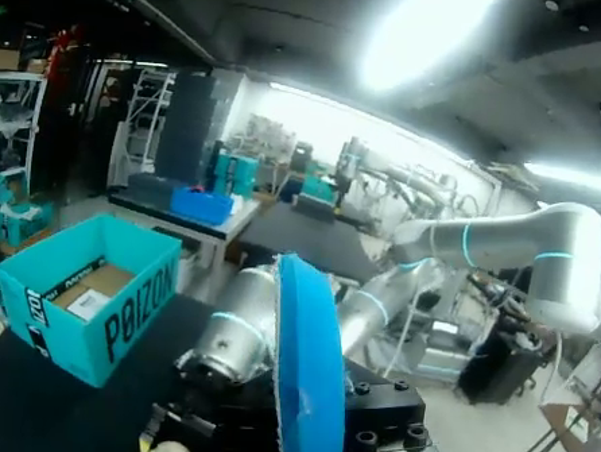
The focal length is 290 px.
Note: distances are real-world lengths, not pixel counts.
distance from the point at (534,145) to the point at (105,193) is roughly 7.56 meters
Relative to the camera, the point at (427,228) sits at a depth of 0.58 meters.
Going straight from the point at (99,296) to the point at (148,188) covers 1.15 meters.
The depth of the point at (148,188) is 1.57 meters.
The point at (427,228) lies at a distance from the point at (534,332) of about 2.02 meters.
Between the point at (534,145) and the point at (534,332), the one closer to the camera is the point at (534,332).
Depth-wise, the point at (152,88) exceeds the point at (99,296) by 3.32 meters.
The distance from the camera to the point at (105,193) is 3.94 meters.
